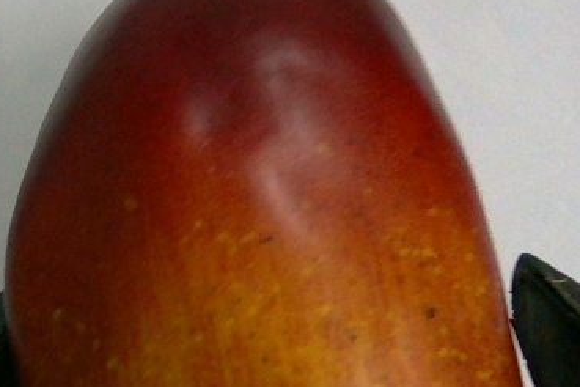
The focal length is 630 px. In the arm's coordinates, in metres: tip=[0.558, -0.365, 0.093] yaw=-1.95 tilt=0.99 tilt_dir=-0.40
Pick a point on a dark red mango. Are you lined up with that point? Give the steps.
Dark red mango: at (253, 263)
Spot straight below the gripper: (277, 274)
Gap right in the image ≈ -0.007 m
Gap up in the image ≈ -0.008 m
Image right, in the arm's axes = (cos(yaw), sin(yaw)) = (cos(-1.95), sin(-1.95)) = (-0.370, -0.929)
Image up, in the arm's axes = (-sin(yaw), cos(yaw)) = (0.929, -0.370)
Move = gap right × image right + gap up × image up = -0.007 × (-0.370, -0.929) + (-0.008) × (0.929, -0.370) = (-0.005, 0.009) m
New position = tip + move = (0.558, -0.365) + (-0.005, 0.009) = (0.553, -0.356) m
Distance to move = √((-0.005)² + 0.009²) = 0.010 m
Lined up (within 0.02 m)? 0.010 < 0.02, so yes
